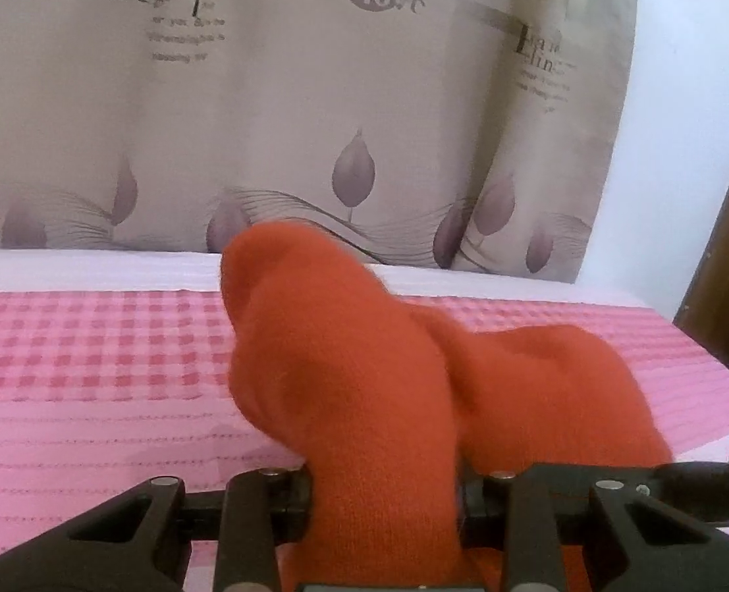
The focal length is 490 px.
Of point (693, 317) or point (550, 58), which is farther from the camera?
point (693, 317)

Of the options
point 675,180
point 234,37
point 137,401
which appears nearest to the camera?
point 137,401

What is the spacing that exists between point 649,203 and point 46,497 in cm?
90.5

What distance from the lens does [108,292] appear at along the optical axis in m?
0.43

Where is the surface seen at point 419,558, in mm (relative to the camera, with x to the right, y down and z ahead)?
(11, 54, 91)

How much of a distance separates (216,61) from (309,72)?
10.0cm

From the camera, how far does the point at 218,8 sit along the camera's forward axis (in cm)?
42.0

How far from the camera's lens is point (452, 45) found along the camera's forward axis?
1.702 ft

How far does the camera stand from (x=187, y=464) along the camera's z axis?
0.27 metres

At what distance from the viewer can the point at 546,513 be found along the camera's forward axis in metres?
0.08

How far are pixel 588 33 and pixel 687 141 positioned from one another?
33.5 cm

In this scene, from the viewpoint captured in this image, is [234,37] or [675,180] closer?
[234,37]

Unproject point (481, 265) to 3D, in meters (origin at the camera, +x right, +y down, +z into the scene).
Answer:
(0.158, -0.043, 0.661)

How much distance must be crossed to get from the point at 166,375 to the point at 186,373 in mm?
15

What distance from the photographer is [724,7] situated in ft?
1.97

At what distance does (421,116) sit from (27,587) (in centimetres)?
57.8

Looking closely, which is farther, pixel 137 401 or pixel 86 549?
pixel 137 401

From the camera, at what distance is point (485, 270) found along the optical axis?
0.67 meters

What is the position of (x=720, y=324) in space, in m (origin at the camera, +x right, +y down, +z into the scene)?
(0.900, 0.055, 1.018)

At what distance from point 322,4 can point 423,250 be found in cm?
33.6

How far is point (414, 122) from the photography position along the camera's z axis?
0.56m

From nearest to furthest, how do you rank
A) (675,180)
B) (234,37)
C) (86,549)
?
1. (86,549)
2. (234,37)
3. (675,180)

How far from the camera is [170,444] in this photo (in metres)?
0.28
